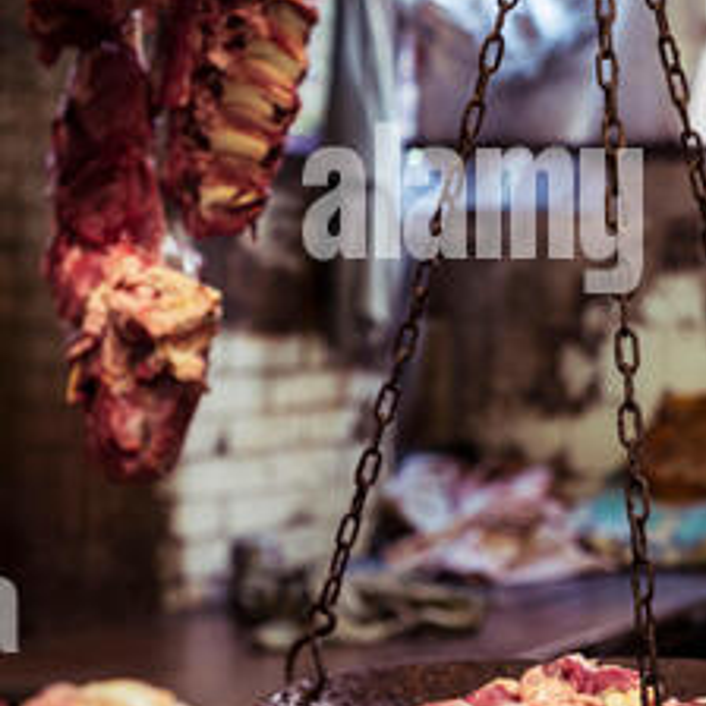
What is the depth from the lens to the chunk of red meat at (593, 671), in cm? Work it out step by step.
Edge pixels: (535, 665), (637, 687)
Physical size parallel to the image plane ≈ 18.8 cm
Size in the image = √((637 - 535)² + (687 - 665)²) = 104 px
Focal length ≈ 1890 px
Distance = focal length · physical size / size in the image = 1890 · 18.8 / 104 = 341.7 cm
